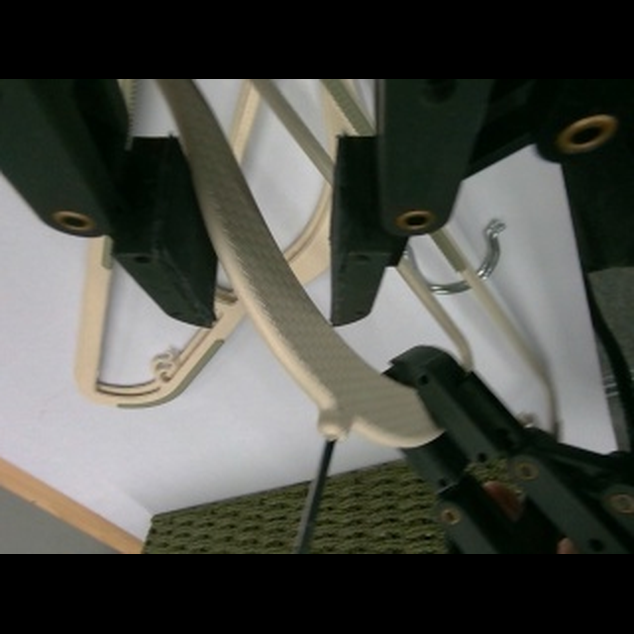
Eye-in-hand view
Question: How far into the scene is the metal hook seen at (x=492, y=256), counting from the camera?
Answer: about 23.7 centimeters

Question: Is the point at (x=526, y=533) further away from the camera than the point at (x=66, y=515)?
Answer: no

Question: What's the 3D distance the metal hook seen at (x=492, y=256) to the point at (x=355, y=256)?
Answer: about 18.4 centimeters

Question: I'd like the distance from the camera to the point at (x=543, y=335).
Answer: about 27.3 centimeters

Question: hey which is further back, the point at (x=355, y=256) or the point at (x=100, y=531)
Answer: the point at (x=100, y=531)

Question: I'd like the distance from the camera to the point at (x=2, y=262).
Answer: about 25.3 centimeters

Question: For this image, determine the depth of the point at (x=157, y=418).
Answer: about 34.4 centimeters

